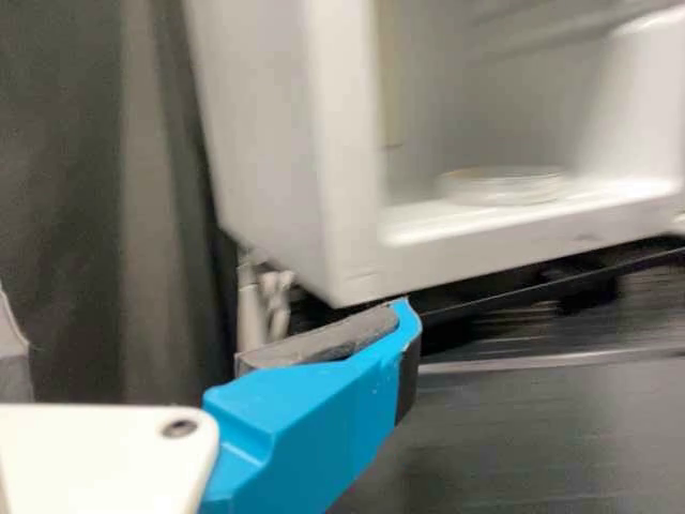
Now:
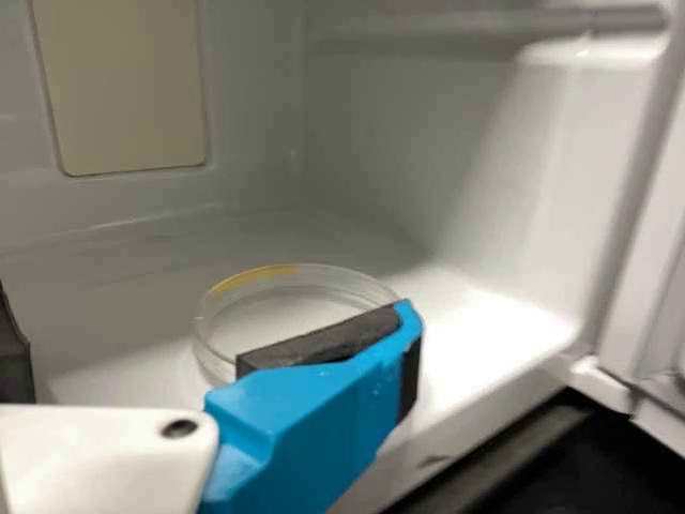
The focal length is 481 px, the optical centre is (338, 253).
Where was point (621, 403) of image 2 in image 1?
out of view
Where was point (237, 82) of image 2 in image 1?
[421, 85]
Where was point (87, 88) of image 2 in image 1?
hidden
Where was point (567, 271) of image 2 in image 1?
[663, 146]
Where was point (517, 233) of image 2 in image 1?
[628, 133]
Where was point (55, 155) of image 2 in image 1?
hidden
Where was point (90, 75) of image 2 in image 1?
hidden
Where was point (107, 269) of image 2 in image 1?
hidden
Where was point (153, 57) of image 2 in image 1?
[374, 71]
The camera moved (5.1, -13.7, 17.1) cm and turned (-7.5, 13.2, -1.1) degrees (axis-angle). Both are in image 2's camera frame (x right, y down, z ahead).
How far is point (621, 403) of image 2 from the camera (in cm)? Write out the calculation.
Same point in image 1: out of view, so can't triangulate
Depth by eye ≈ 23.5 cm
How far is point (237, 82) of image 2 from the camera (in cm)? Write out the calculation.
Same point in image 1: (421, 85)
Lens distortion: small
Corrected for the turn = (421, 85) rotated by (7.5, -13.2, 1.1) degrees = (315, 14)
Shift in x = 315 - 237 = 78 px
Pixels from centre = 315 - 338 = -23 px
Depth = (focal length * move right - pixels from centre * move ahead) / shift = (481 * 5.1 - (-23) * 17.1) / 78 = (2453.1 - (-393.3)) / 78 = 2846.4 / 78 = 36.5 cm
